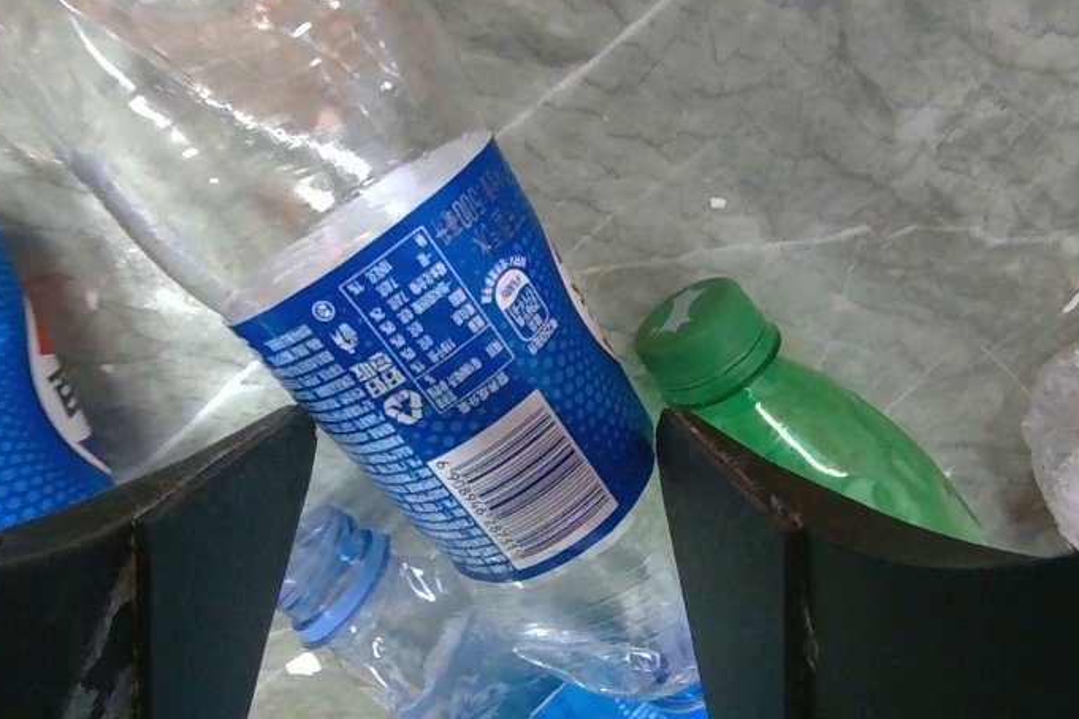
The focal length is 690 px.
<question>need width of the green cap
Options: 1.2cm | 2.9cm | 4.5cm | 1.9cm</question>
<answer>2.9cm</answer>
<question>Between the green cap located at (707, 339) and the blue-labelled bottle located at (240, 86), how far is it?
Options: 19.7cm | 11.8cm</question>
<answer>11.8cm</answer>
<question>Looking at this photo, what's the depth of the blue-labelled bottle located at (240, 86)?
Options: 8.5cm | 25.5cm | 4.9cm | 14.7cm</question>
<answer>14.7cm</answer>
